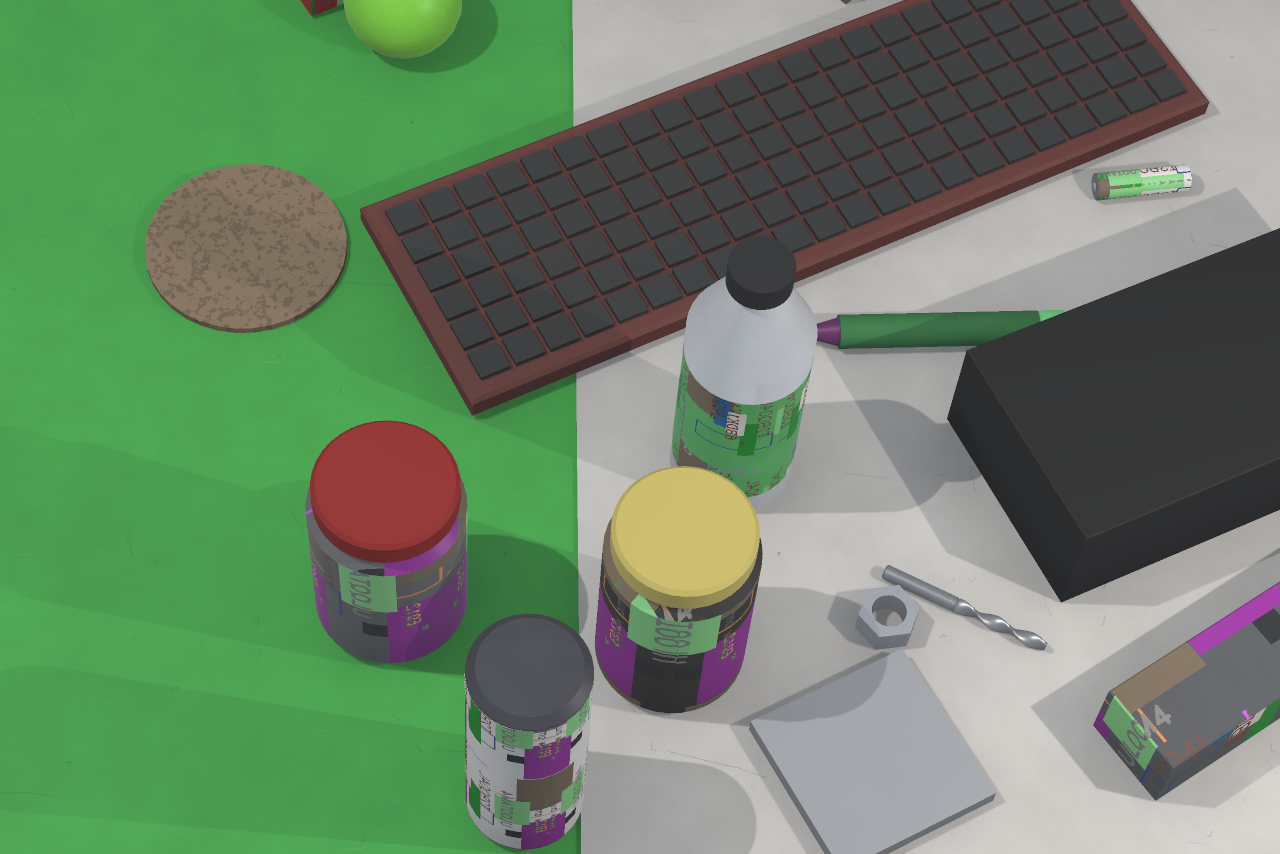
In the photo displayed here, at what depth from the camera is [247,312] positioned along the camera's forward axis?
133.7 cm

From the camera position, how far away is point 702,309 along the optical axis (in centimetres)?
119.8

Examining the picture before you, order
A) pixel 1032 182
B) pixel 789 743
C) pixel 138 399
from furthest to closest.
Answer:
pixel 1032 182
pixel 138 399
pixel 789 743

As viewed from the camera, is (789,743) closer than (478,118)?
Yes

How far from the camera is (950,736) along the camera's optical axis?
122.9 cm

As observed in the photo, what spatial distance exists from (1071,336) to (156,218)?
1.518 ft

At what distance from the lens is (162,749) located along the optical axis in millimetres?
1217

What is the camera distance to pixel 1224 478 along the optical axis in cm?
124.4

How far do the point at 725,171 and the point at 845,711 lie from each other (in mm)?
304

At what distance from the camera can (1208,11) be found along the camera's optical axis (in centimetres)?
147.4

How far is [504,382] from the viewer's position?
1.309 meters

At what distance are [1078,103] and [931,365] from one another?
0.590ft

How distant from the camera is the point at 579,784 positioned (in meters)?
1.168

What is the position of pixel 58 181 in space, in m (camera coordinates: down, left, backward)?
(-0.126, 0.298, -1.377)

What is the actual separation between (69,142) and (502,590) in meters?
0.344

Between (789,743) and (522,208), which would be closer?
(789,743)

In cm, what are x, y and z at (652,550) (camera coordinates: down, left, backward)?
(5.3, -0.5, -114.7)
